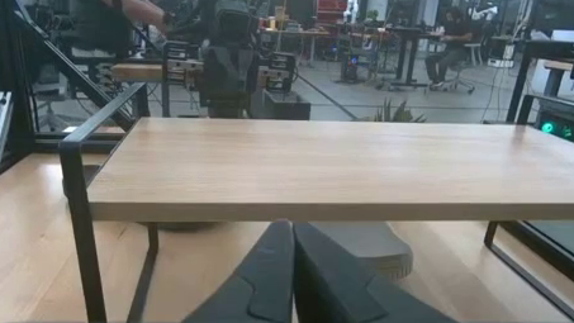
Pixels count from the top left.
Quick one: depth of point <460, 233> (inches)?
20.8
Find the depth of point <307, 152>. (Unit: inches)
12.3
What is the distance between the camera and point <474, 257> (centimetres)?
47.3
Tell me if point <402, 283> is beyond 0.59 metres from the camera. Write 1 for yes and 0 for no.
0
